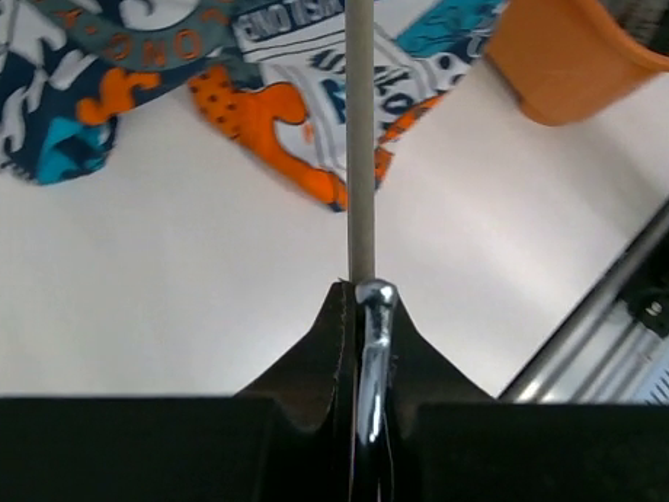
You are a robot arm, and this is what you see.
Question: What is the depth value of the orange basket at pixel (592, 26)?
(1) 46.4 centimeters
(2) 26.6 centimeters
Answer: 1

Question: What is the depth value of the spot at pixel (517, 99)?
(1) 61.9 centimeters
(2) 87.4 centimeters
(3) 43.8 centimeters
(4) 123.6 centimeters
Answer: 1

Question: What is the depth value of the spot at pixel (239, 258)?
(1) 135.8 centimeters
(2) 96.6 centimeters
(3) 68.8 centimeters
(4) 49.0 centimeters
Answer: 4

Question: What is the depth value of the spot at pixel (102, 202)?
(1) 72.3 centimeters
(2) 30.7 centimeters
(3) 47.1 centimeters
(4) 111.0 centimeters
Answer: 3

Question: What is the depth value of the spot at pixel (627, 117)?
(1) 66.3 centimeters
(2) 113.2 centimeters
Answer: 1

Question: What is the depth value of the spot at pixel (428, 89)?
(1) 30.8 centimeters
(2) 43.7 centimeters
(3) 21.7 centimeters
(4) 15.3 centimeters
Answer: 2

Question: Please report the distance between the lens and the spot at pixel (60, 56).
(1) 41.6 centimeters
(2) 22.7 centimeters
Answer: 1

